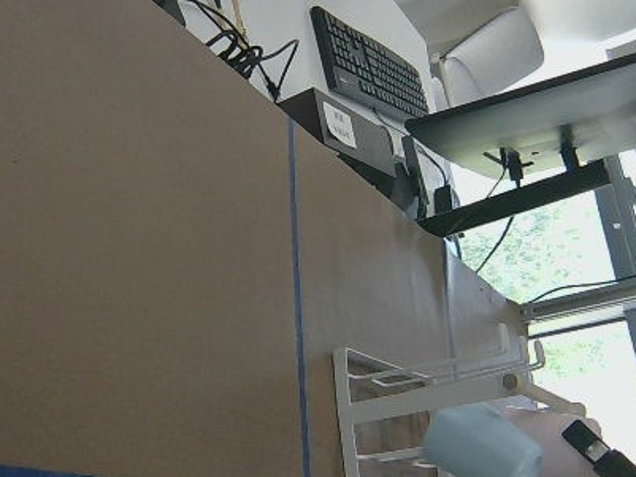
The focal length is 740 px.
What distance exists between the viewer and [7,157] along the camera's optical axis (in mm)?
439

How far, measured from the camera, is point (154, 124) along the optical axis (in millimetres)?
578

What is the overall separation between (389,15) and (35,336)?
1295 mm

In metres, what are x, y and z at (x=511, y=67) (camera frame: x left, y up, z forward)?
(-0.654, 0.581, 2.574)

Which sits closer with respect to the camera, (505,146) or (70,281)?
(70,281)

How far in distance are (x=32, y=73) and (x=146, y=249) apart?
14.2 cm

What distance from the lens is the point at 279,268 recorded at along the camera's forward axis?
2.244ft

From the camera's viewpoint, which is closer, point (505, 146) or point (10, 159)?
point (10, 159)

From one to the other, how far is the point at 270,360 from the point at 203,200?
5.82 inches

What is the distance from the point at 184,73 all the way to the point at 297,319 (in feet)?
0.800

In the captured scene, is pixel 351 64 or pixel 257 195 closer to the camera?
pixel 257 195

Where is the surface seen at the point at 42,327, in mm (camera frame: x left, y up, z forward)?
(163, -53, 426)

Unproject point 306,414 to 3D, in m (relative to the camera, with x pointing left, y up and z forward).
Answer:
(0.010, -0.157, 0.654)

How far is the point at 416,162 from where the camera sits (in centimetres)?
125.9

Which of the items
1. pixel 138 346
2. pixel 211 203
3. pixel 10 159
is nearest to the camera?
pixel 10 159

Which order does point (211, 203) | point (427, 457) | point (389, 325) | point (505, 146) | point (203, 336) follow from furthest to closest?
point (505, 146), point (389, 325), point (427, 457), point (211, 203), point (203, 336)

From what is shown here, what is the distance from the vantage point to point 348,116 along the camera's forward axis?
3.382 ft

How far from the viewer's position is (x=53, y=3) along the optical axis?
20.15 inches

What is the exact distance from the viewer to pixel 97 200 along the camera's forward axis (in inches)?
19.54

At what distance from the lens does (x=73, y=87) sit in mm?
506

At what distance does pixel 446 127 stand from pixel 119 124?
58.2 centimetres

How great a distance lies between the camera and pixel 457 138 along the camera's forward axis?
1.068 meters

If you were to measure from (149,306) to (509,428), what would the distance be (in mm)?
332
